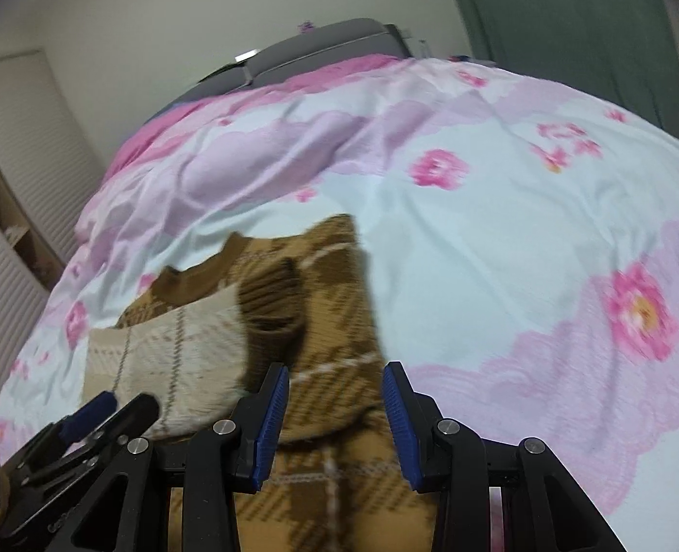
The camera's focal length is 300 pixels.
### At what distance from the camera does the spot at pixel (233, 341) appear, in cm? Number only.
21.1

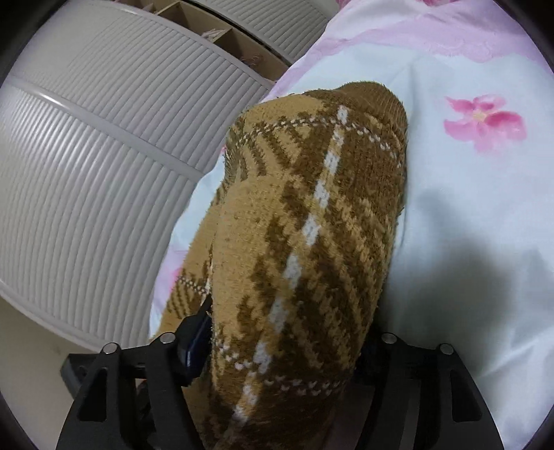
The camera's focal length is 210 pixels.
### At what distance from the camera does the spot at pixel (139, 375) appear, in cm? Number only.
6.3

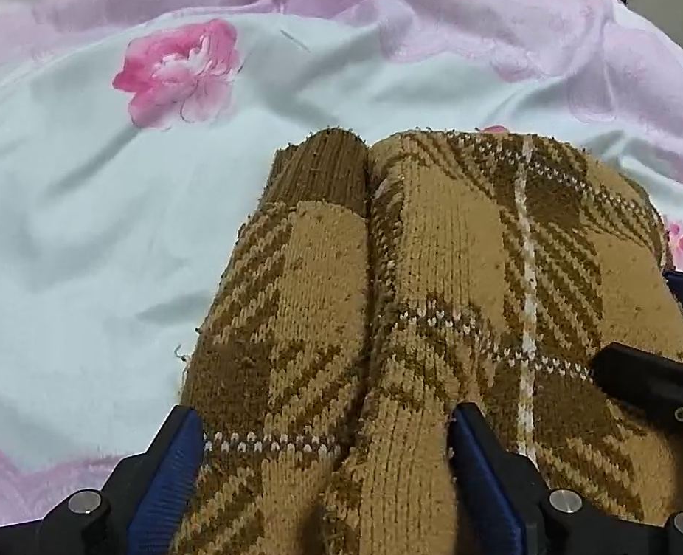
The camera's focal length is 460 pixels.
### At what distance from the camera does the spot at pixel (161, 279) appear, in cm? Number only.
16.6

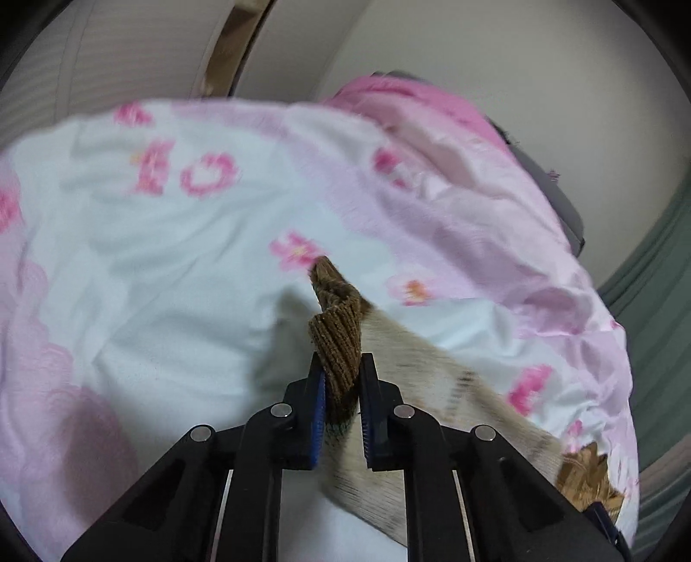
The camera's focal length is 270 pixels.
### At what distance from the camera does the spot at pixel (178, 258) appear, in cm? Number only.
15.3

